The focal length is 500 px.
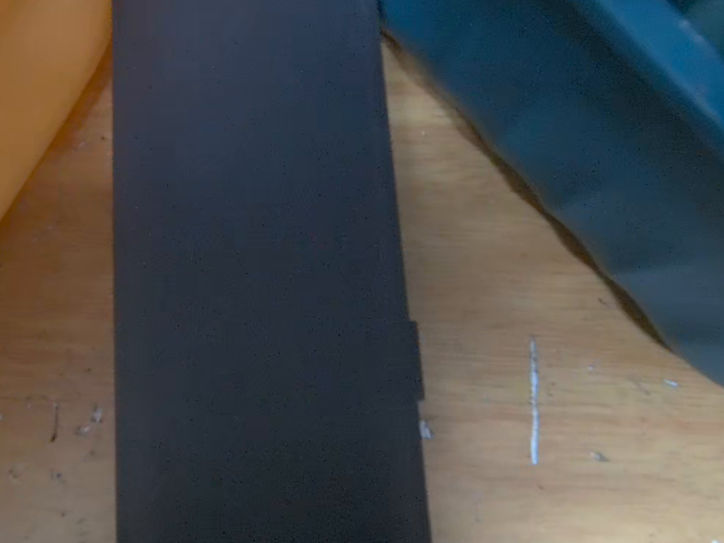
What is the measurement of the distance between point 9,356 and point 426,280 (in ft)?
0.38

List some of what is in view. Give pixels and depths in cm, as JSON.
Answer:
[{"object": "table", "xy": [611, 540], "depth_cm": 14.6}, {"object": "black case", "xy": [258, 271], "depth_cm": 11.1}]

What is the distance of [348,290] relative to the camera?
11.5 cm

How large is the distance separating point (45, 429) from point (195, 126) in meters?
0.08

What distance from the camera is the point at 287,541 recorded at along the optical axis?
0.319 ft

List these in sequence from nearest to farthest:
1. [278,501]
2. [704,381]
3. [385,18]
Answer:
[278,501] → [385,18] → [704,381]

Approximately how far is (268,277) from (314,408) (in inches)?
1.15

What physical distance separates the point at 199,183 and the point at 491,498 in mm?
108

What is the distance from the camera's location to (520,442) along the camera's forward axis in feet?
0.47

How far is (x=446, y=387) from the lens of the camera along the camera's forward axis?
142 millimetres

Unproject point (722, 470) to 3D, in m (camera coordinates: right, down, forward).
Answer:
(0.097, 0.052, 0.158)

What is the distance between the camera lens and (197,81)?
0.12m

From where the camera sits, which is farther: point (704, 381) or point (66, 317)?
point (704, 381)

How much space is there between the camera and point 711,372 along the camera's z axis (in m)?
0.14

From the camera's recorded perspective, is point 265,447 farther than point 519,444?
No

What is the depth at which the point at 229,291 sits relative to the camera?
0.11 meters

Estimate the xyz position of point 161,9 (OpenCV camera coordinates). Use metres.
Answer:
(-0.050, -0.060, 0.118)

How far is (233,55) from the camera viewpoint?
0.396 feet
